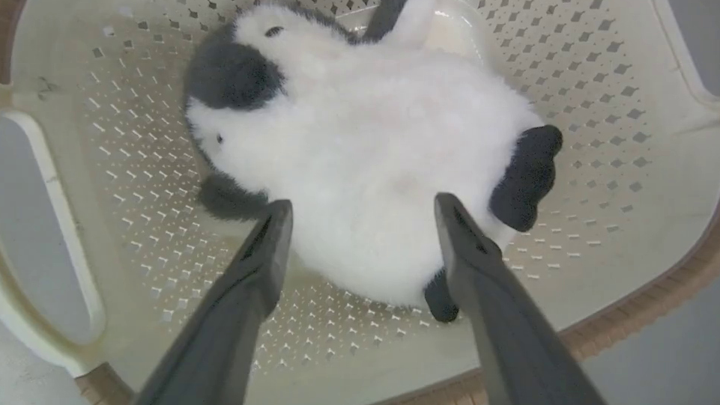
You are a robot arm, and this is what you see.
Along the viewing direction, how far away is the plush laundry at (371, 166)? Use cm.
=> 18.1
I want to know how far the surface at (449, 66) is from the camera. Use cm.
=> 19.1
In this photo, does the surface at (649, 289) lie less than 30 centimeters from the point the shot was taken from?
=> yes
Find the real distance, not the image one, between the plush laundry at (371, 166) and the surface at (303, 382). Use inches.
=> 4.0
